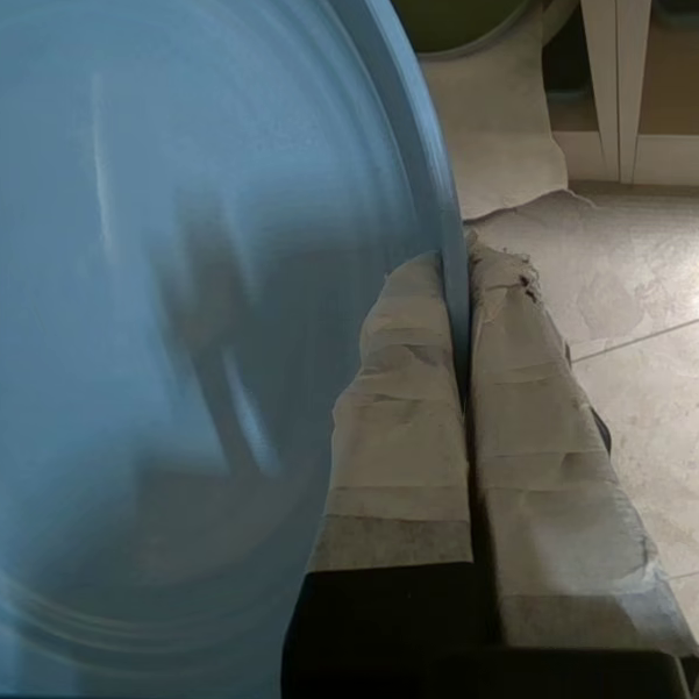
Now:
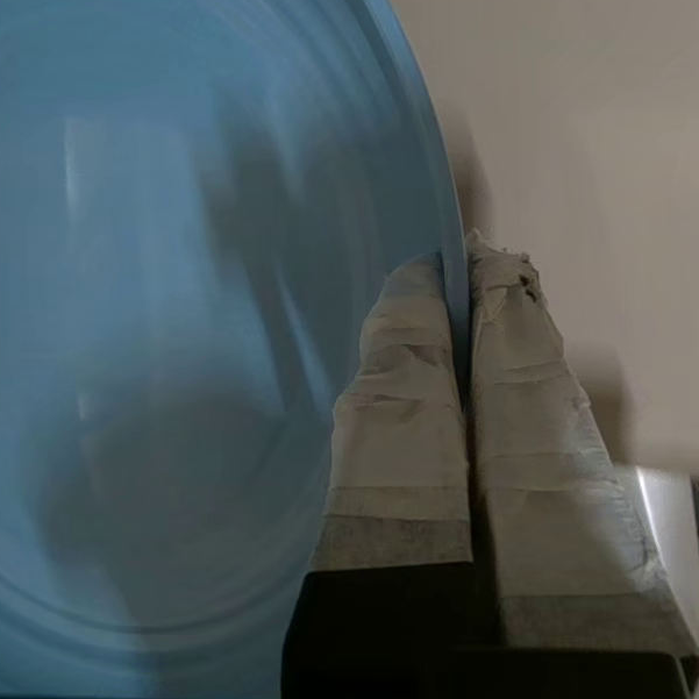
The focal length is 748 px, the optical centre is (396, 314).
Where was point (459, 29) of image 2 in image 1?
out of view
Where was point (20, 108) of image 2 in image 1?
out of view
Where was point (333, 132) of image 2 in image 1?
out of view
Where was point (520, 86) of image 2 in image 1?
out of view
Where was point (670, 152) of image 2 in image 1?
out of view
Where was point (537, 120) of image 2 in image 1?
out of view
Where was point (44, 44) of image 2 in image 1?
out of view
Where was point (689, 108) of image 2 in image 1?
out of view
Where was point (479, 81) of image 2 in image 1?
out of view
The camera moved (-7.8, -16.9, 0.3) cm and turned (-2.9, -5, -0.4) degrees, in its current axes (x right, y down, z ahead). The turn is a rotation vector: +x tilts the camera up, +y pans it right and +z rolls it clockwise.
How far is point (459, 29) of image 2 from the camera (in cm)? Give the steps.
Match in image 1: out of view, so can't triangulate
Depth ~ 18.2 cm
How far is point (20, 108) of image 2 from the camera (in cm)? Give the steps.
Match in image 1: out of view, so can't triangulate
Depth ~ 17.3 cm
